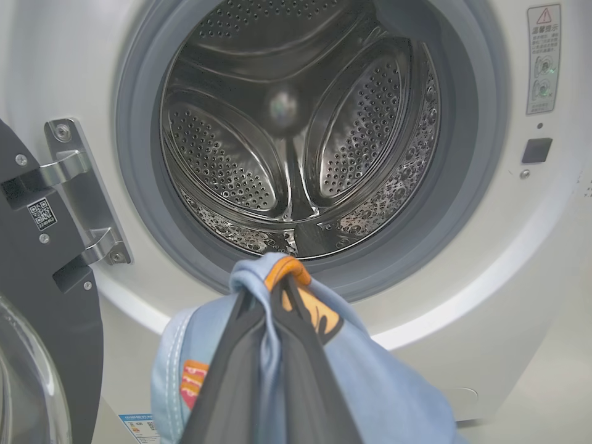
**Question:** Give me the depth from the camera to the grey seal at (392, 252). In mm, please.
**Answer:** The range from the camera to the grey seal at (392, 252) is 332 millimeters.

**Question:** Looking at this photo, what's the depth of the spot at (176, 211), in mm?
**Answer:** The spot at (176, 211) appears at a camera distance of 283 millimeters.

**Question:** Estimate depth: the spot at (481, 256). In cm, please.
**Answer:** The estimated depth of the spot at (481, 256) from the camera is 32.0 centimeters.

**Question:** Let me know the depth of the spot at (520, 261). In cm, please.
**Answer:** The spot at (520, 261) lies at roughly 31.7 centimeters from the camera.

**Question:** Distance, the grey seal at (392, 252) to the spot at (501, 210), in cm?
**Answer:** The 3D distance between the grey seal at (392, 252) and the spot at (501, 210) comes to 10.3 centimeters.

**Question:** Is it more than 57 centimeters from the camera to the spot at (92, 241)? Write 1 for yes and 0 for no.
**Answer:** 0

